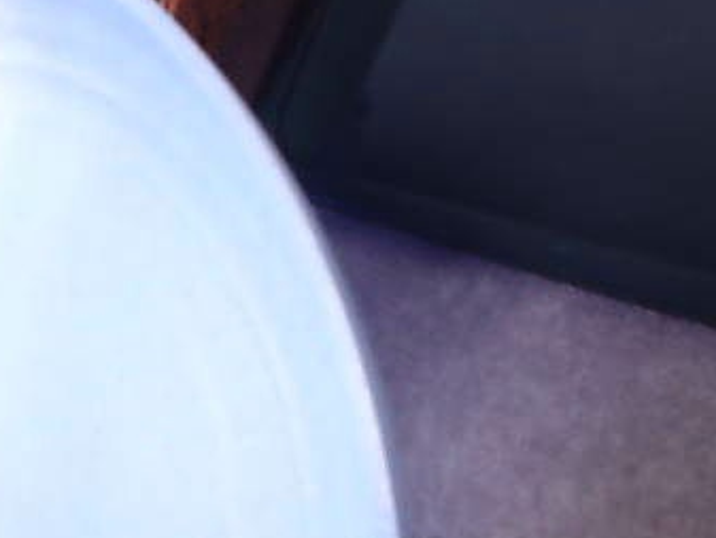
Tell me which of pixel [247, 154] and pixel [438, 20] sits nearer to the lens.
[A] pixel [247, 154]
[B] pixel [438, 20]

A

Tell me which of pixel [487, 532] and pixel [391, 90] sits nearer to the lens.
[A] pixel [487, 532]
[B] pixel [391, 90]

A

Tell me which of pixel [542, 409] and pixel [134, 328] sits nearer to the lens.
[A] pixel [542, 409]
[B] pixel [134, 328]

B

